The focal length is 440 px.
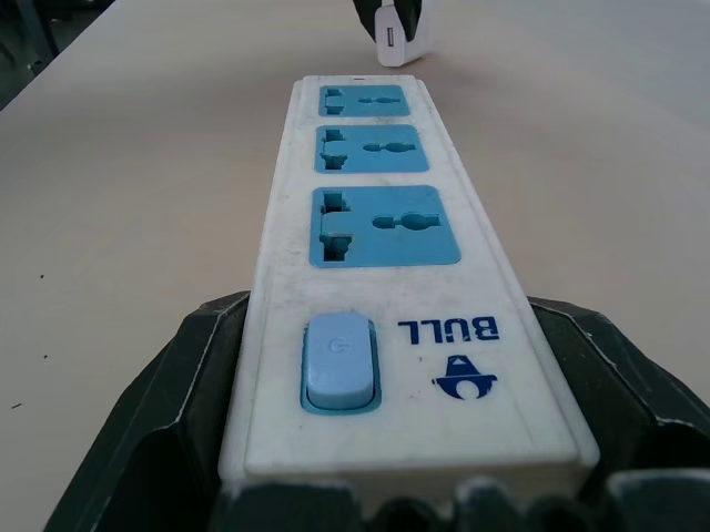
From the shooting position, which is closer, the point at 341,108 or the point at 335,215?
the point at 335,215

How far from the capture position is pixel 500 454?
0.198 feet

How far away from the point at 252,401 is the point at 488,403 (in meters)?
0.036

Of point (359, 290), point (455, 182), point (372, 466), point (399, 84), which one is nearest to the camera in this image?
point (372, 466)

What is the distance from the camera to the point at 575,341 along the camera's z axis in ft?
0.233

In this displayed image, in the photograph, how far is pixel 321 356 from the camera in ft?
0.225

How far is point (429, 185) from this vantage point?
11.3cm

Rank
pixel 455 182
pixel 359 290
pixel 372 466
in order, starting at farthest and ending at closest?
pixel 455 182 → pixel 359 290 → pixel 372 466

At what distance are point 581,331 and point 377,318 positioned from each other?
3.4cm

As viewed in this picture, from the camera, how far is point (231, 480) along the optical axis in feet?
0.198

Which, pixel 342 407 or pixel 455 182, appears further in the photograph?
pixel 455 182

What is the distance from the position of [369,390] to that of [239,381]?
2.1 cm

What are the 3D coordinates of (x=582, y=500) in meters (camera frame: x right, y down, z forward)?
(0.033, 0.033, 0.061)

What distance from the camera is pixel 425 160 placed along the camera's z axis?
0.124 m

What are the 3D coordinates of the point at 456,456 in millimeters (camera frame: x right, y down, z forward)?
(15, 26, 60)

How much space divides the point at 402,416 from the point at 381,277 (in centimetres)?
2.9

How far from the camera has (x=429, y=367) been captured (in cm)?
7.0

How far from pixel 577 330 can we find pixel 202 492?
6.3cm

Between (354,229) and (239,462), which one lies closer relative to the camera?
(239,462)

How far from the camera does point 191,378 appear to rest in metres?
0.061

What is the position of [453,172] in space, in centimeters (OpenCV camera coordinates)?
(2.9, -2.6, 12.0)

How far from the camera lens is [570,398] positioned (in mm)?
67
